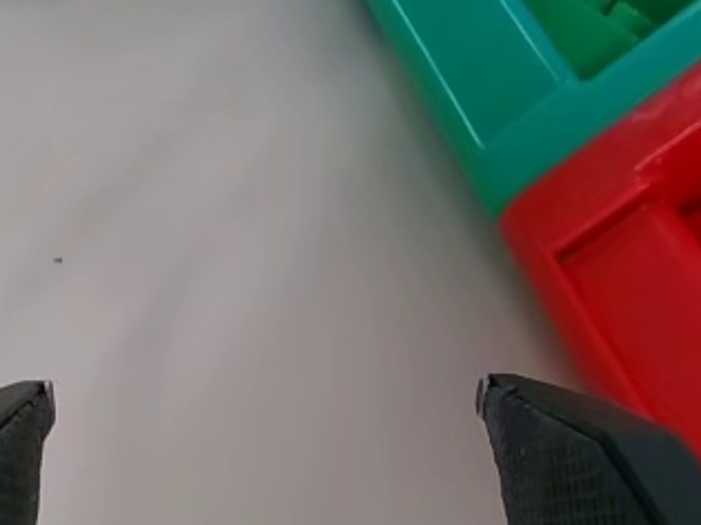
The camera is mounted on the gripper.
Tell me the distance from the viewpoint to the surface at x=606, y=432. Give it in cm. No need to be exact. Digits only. 8
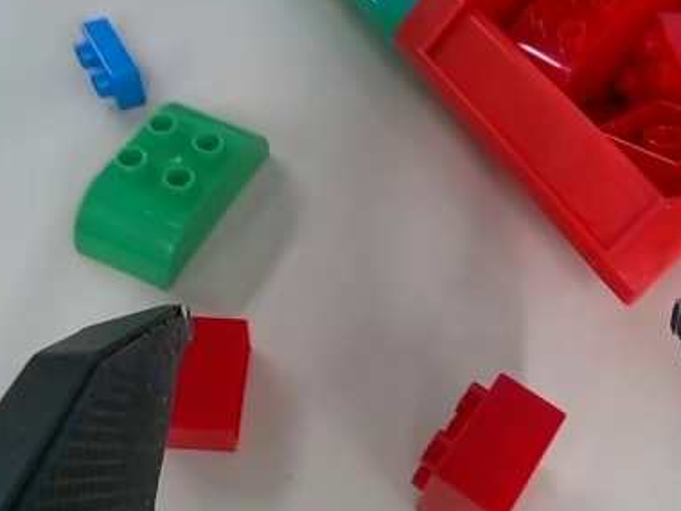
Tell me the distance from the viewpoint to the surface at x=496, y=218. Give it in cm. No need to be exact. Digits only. 24
